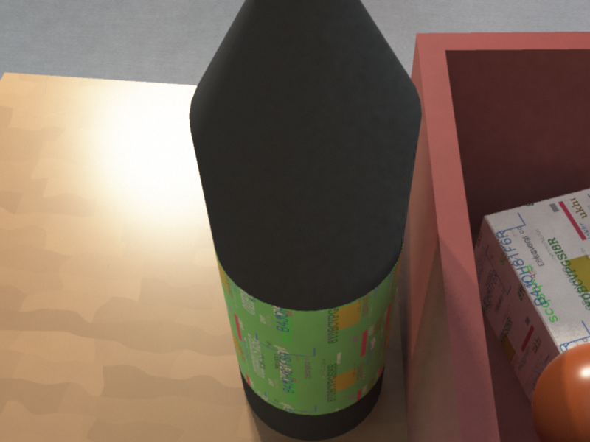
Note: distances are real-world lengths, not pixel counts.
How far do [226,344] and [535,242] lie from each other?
20.1 centimetres

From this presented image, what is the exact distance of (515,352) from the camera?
0.455 meters

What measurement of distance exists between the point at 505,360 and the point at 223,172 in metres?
0.277

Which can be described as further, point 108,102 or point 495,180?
point 108,102

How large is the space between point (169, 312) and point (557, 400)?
261mm

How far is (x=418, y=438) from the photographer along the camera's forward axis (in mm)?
393

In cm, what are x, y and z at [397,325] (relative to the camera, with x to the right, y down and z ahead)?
(6.6, 6.8, 49.0)

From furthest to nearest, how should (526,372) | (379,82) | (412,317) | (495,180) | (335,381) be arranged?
(495,180)
(526,372)
(412,317)
(335,381)
(379,82)

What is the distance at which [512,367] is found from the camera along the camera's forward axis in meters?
0.465

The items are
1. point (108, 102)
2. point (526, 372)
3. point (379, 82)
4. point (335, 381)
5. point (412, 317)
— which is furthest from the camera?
point (108, 102)

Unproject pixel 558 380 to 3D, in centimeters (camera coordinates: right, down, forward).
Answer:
(11.9, 7.2, 33.9)

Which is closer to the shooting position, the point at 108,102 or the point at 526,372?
the point at 526,372

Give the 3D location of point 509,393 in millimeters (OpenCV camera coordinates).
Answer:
(130, 105, 456)

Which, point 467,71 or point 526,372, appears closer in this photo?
point 467,71

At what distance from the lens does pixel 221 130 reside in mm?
262

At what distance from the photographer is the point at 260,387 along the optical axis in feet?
1.341

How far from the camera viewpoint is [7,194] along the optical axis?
0.565 meters

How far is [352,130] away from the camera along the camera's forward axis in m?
0.252

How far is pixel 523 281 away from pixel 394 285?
10.8cm

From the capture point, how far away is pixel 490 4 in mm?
2061

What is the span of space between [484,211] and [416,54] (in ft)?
0.475

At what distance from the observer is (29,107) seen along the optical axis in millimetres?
620

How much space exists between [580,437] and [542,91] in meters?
0.190
